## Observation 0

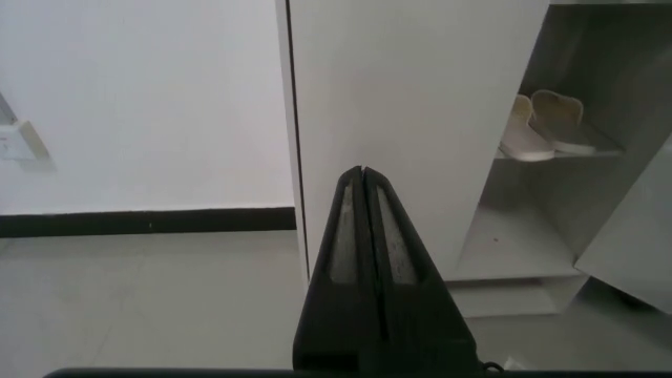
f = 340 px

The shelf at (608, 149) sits 49.0cm from the camera.
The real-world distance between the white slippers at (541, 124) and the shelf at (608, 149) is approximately 9.4cm.
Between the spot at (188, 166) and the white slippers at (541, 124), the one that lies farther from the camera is the spot at (188, 166).
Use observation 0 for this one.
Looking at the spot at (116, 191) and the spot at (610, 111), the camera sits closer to the spot at (610, 111).
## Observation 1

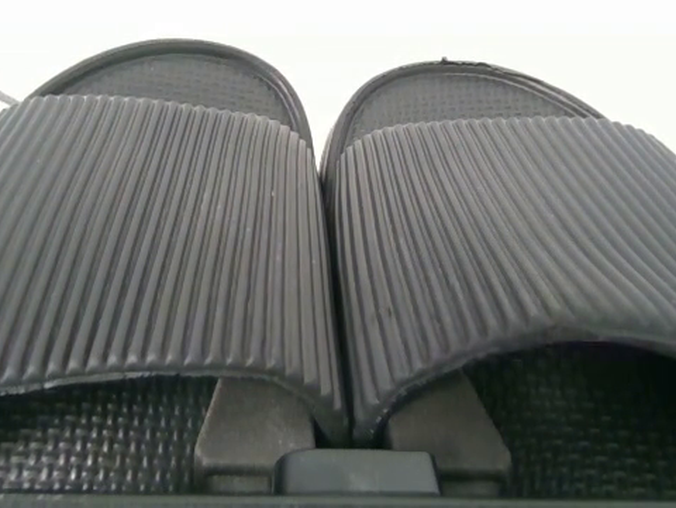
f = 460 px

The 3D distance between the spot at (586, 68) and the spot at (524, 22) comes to 6.3cm.
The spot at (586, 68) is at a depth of 34.0cm.
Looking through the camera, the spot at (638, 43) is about 34.5cm away.
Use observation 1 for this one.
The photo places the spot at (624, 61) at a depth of 34.3cm.
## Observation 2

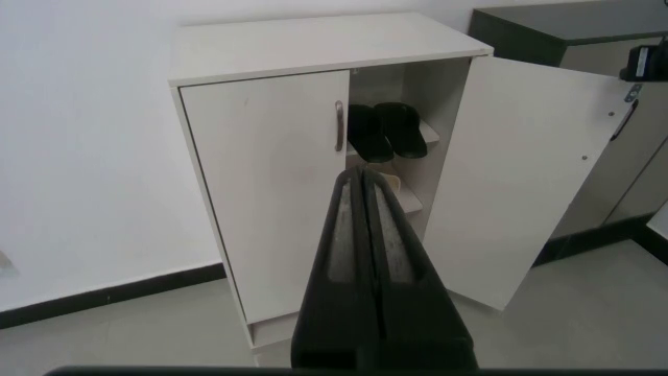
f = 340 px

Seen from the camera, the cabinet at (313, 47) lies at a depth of 51.8cm.
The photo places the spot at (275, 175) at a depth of 55.1cm.
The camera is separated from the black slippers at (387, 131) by 70.1cm.
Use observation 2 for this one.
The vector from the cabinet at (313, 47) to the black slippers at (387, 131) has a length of 24.9cm.
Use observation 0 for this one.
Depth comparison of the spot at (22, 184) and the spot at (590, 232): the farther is the spot at (22, 184).
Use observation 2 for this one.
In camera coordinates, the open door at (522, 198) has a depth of 64.1cm.
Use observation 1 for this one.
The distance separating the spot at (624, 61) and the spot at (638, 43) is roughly 1.7cm.
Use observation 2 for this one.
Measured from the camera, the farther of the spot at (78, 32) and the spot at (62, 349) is the spot at (62, 349).
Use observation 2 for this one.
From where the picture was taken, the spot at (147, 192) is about 79.7cm away.
